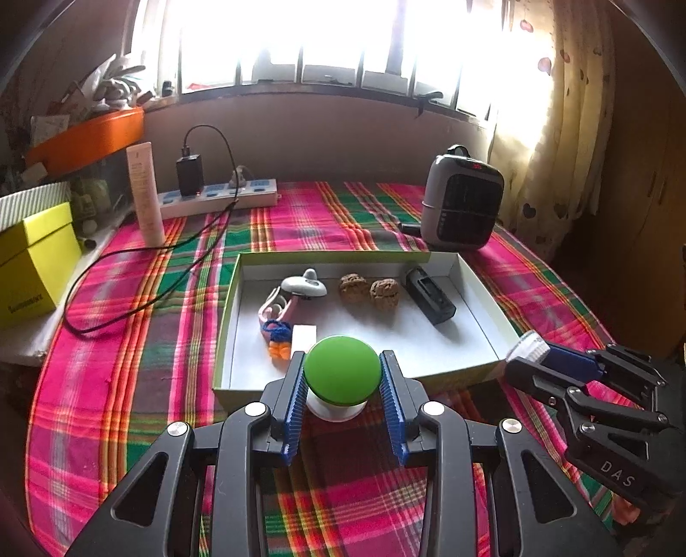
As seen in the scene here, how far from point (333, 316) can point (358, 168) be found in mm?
479

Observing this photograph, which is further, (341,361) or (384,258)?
(384,258)

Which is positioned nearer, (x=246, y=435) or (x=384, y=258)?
(x=246, y=435)

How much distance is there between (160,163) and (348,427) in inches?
24.83

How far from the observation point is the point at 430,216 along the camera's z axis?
32.8 cm

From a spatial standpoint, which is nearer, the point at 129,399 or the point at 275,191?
the point at 129,399

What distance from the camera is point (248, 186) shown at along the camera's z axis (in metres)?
0.41

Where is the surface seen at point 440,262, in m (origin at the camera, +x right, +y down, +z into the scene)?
(0.112, -0.033, 0.288)

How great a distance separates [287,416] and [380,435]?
112 mm

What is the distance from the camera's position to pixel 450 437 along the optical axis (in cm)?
6.3

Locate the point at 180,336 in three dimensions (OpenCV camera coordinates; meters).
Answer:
(-0.145, 0.041, 0.202)

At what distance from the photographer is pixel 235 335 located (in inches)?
8.15

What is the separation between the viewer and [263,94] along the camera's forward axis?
1.427ft

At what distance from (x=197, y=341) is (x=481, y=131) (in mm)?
835

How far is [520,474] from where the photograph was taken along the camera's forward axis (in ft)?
0.14

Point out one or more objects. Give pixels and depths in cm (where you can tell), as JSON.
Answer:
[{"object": "shallow white box", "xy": [480, 295], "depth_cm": 24.5}, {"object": "power strip", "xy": [215, 197], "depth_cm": 37.4}, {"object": "tall white tube", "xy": [146, 195], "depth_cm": 25.1}, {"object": "green-capped white jar", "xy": [342, 373], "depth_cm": 10.2}, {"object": "yellow box", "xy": [34, 261]}, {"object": "small blue-orange charm", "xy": [277, 339], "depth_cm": 19.3}]

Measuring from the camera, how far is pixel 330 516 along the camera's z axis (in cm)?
11.5

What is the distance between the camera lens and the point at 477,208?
12.34 inches
